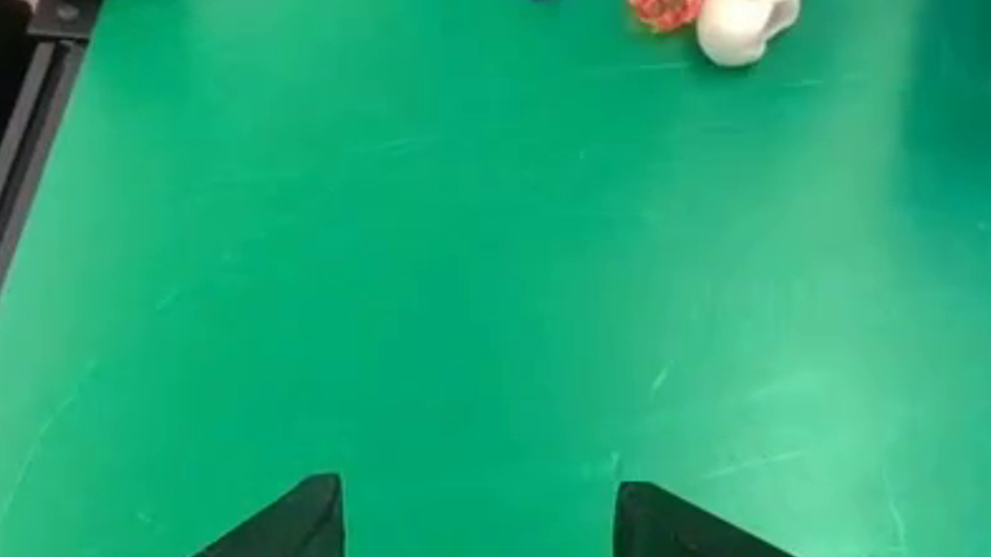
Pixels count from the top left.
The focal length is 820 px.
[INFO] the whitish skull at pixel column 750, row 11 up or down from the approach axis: up
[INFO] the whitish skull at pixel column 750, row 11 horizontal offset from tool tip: right by 86 millimetres
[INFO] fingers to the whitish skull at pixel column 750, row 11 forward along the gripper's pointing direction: 151 millimetres
